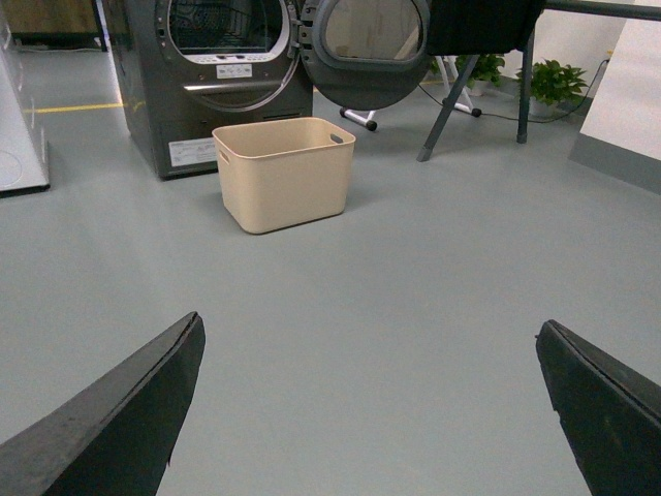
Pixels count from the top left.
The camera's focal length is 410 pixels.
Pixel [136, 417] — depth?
Roughly 0.073 m.
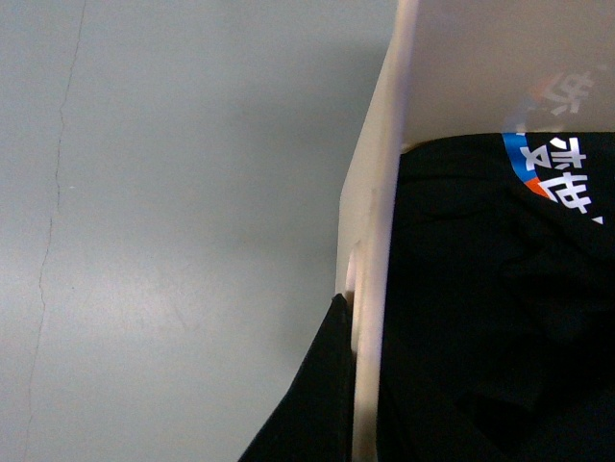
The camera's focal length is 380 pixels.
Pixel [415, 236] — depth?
Roughly 0.246 m.
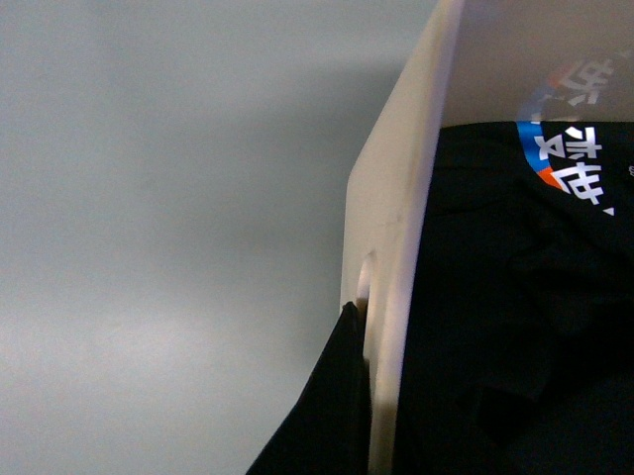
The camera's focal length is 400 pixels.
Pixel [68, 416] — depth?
Roughly 0.281 m.
